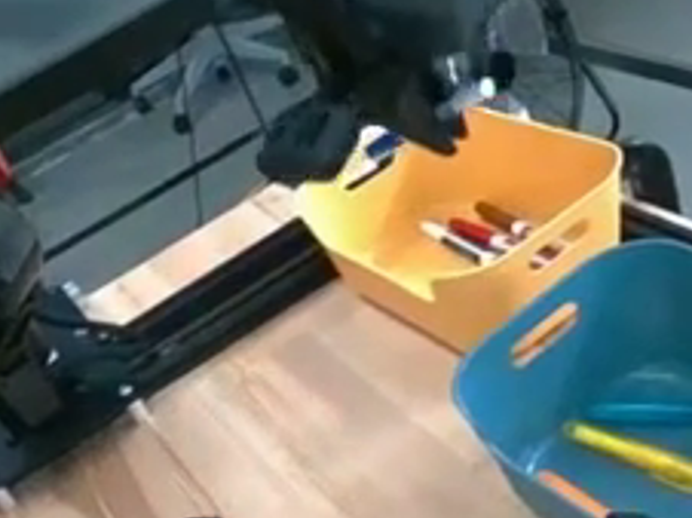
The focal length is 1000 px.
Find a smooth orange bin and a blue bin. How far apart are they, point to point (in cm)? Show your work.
Smooth orange bin: at (528, 167), depth ≈ 66.6 cm
Blue bin: at (669, 323), depth ≈ 52.9 cm
Gap in the image plane ≈ 12.3 cm
Depth gap = 66.6 - 52.9 = 13.7 cm
Straight-line distance = √(gap in the image plane² + depth gap²) = √(12.3² + 13.7²) = 18.4 cm
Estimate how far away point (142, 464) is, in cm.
65.5
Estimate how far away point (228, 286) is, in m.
0.759
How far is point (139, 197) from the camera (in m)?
3.070
